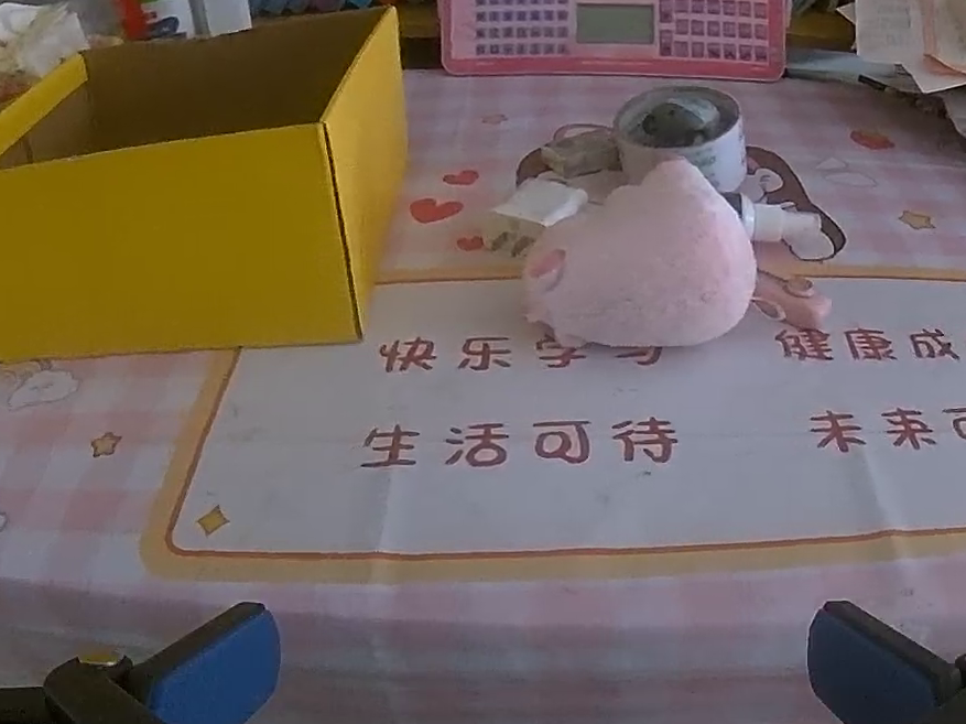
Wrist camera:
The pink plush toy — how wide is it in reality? about 4 in
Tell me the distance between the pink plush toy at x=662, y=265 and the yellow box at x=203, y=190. about 8 in
